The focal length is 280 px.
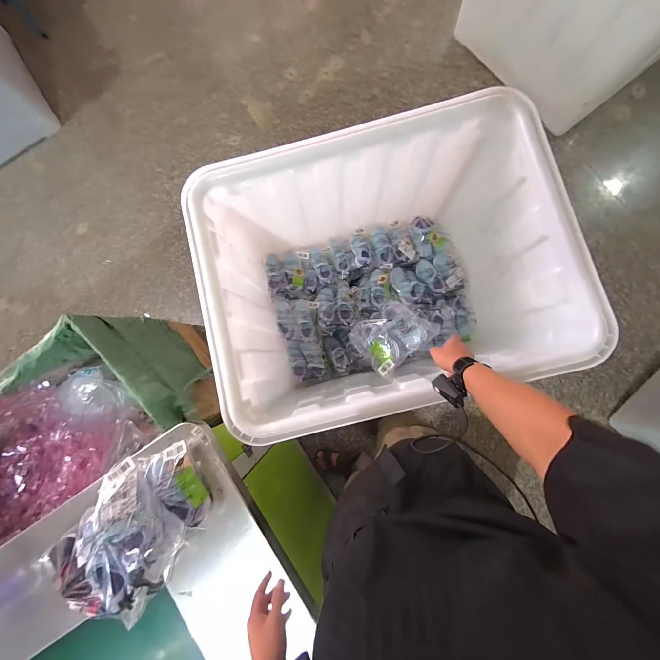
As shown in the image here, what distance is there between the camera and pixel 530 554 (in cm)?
22.2

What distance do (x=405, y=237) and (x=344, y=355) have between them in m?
0.572

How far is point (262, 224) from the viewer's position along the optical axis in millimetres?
1008

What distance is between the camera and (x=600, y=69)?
3.414ft

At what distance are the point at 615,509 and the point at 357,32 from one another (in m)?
2.185

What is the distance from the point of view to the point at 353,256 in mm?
1204

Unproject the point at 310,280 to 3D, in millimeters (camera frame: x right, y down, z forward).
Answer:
(-86, -214, 1229)

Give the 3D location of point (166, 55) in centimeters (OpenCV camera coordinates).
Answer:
(-96.1, -161.2, 165.5)

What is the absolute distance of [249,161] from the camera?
76.9 centimetres

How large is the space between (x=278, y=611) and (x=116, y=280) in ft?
5.431

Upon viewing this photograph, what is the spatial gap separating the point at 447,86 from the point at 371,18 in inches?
23.51

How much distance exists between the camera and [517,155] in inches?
29.90

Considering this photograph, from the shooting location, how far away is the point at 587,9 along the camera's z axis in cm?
99.0

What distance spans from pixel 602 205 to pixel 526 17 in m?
0.850

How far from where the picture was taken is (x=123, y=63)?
163.5 centimetres

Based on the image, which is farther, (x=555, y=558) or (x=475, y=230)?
(x=475, y=230)

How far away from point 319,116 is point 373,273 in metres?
0.966

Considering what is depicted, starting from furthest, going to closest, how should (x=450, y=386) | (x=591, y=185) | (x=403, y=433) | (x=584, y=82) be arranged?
(x=591, y=185)
(x=584, y=82)
(x=403, y=433)
(x=450, y=386)

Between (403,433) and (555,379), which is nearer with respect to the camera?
(403,433)

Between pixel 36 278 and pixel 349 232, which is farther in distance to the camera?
pixel 36 278

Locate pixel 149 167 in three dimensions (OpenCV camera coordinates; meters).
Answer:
(-1.006, -0.908, 1.572)

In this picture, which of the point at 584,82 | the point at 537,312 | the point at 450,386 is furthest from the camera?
the point at 584,82

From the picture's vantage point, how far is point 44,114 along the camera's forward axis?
1.589 metres
